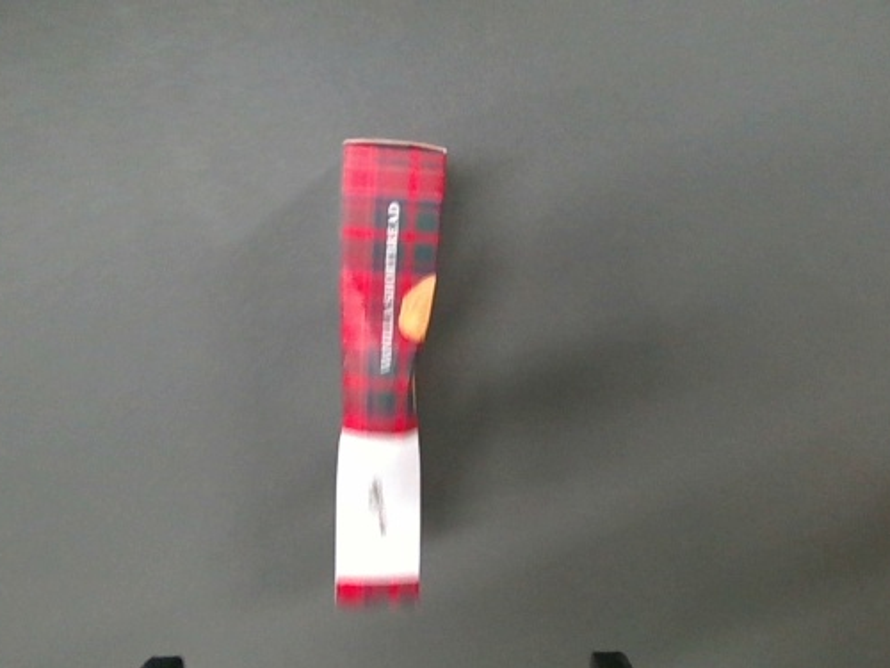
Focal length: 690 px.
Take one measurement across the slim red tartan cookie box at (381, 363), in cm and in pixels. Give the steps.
True size ≈ 20.6 cm
Edge pixels: (367, 600), (395, 142)
Apparent size = √((395 - 367)² + (600 - 142)²) = 459 px
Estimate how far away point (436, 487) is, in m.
0.426
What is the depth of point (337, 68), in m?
0.345
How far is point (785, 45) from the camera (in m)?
0.362
